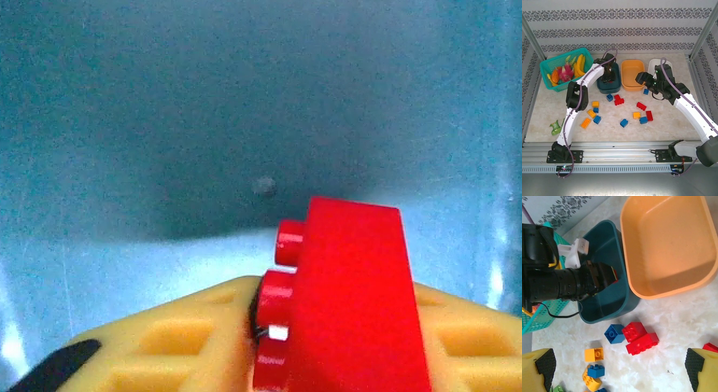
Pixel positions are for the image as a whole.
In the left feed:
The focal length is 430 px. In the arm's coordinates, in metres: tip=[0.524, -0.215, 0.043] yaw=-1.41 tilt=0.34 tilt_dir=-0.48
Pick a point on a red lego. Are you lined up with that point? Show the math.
Red lego: at (350, 291)
Spot straight below the gripper: (309, 260)
Gap right in the image ≈ -0.001 m
Gap up in the image ≈ 0.016 m (measured in the arm's xy plane; from this camera angle, the point appears below the landing spot)
Image right, in the arm's axes = (cos(yaw), sin(yaw)) = (cos(-1.41), sin(-1.41)) = (0.160, -0.987)
Image up, in the arm's axes = (-sin(yaw), cos(yaw)) = (0.987, 0.160)
Move = gap right · image right + gap up · image up = -0.001 · (0.160, -0.987) + 0.016 · (0.987, 0.160) = (0.016, 0.004) m
New position = tip + move = (0.524, -0.215) + (0.016, 0.004) = (0.540, -0.211) m
Distance to move = √(0.016² + 0.004²) = 0.016 m
Lined up (within 0.02 m)? 0.016 < 0.02, so yes
